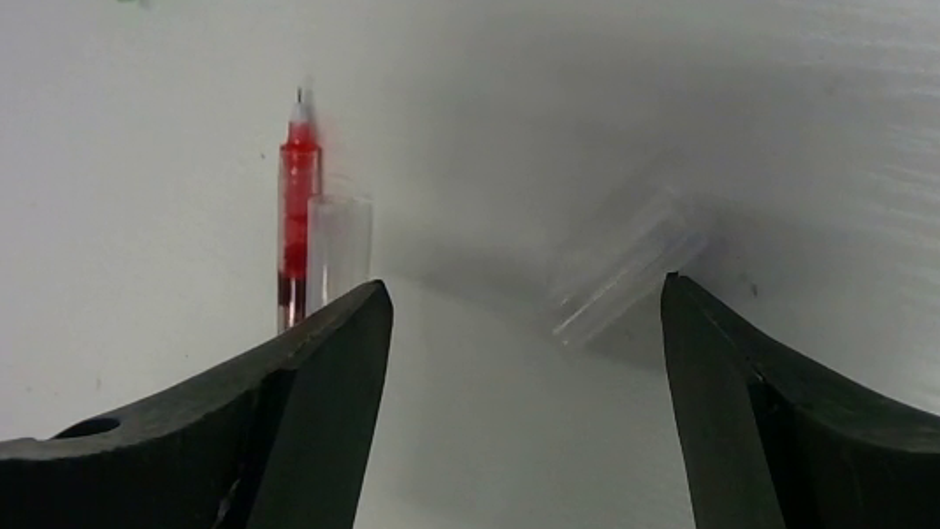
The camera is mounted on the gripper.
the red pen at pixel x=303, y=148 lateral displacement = Left 56 mm.
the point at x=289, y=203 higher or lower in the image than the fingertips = Higher.
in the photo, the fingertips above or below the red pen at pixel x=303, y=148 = Below.
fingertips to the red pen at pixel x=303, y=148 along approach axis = 41 mm.
